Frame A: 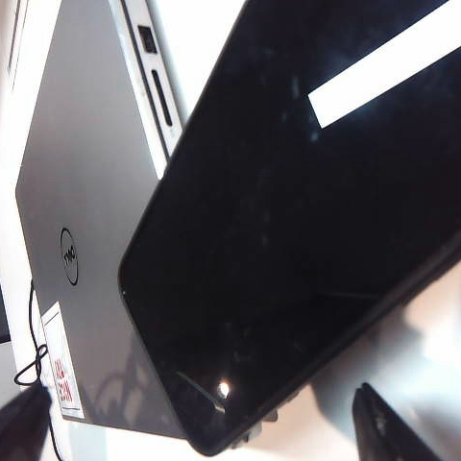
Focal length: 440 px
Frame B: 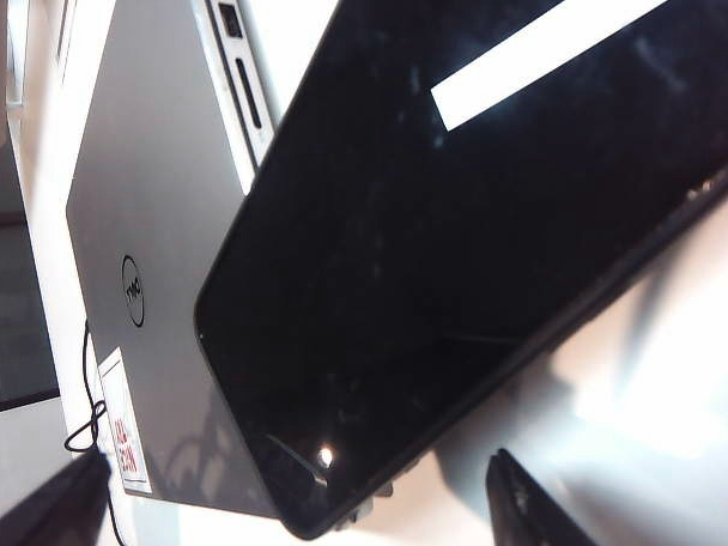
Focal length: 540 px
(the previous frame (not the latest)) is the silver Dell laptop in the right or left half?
left
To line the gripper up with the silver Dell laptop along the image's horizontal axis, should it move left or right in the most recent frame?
left
